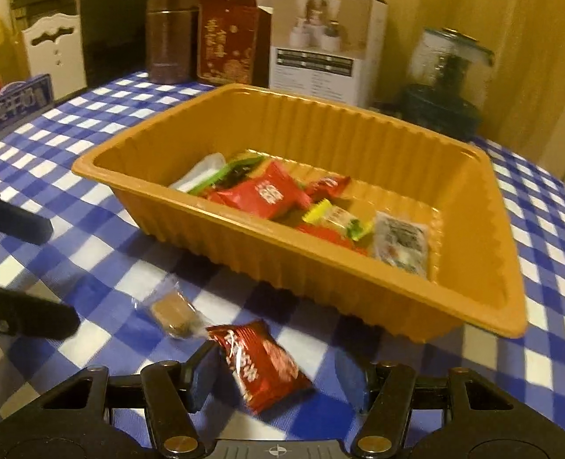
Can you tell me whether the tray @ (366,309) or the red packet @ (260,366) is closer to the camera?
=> red packet
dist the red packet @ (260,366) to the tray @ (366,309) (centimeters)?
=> 6.7
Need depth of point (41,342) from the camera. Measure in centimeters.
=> 15.0
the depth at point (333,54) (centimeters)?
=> 38.8
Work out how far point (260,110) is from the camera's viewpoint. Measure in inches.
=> 12.7
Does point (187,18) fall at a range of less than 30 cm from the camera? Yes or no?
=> no
